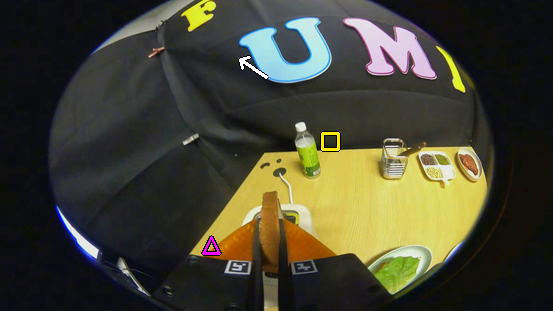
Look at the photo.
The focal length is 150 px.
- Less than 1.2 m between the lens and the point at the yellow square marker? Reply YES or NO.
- YES
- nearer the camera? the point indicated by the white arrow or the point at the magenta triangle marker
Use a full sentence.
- For the point indicated by the white arrow versus the point at the magenta triangle marker, closer to the camera is the point at the magenta triangle marker.
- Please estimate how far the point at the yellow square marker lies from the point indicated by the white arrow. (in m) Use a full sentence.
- The point at the yellow square marker and the point indicated by the white arrow sit about 0.545 m from each other.
